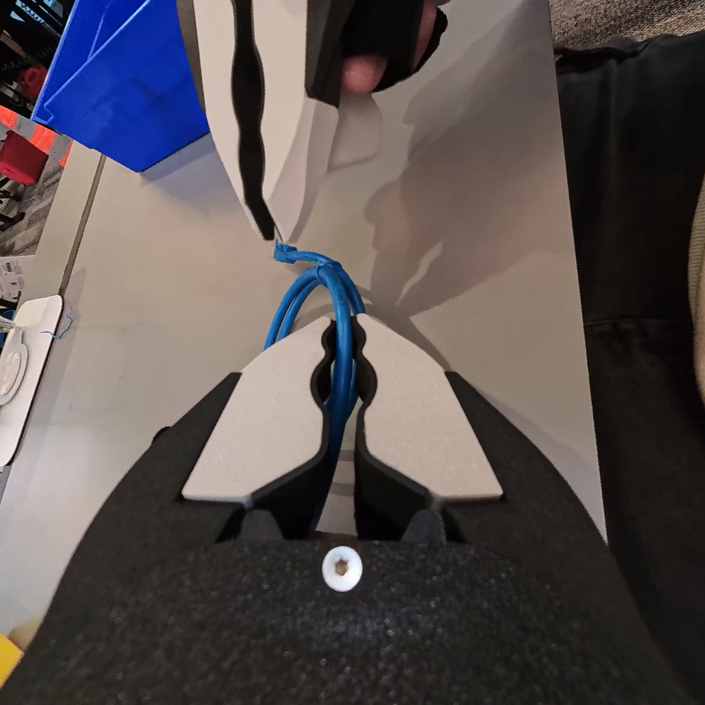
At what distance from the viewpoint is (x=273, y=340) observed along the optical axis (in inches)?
8.30

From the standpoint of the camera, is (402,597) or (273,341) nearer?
(402,597)

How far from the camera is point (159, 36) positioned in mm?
248

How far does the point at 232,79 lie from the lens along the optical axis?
0.121 meters

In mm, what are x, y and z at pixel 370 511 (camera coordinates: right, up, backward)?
(9, -82, -169)

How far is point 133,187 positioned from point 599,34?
119.7cm

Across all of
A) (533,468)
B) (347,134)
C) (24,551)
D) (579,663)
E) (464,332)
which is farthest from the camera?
(24,551)

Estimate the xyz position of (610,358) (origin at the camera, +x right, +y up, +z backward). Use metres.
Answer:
(0.152, -0.003, -0.194)

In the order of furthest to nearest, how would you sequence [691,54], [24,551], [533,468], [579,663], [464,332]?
1. [24,551]
2. [691,54]
3. [464,332]
4. [533,468]
5. [579,663]

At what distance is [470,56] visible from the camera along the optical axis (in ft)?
0.671

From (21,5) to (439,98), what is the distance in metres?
5.400

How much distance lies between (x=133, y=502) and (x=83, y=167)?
71.6cm

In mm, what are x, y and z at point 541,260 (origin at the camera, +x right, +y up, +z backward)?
(91, 45, -158)

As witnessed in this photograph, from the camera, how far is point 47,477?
0.341 metres

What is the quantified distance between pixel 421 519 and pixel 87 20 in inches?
24.67

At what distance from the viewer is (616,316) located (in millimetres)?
197

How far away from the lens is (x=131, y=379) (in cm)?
30.8

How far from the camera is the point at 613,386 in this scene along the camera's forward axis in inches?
7.47

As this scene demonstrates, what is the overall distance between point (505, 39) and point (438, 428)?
251 millimetres

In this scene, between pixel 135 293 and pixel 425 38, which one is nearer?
pixel 425 38

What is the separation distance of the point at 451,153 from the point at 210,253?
0.218m

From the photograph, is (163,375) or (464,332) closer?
(464,332)

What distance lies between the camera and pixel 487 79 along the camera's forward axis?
0.194m
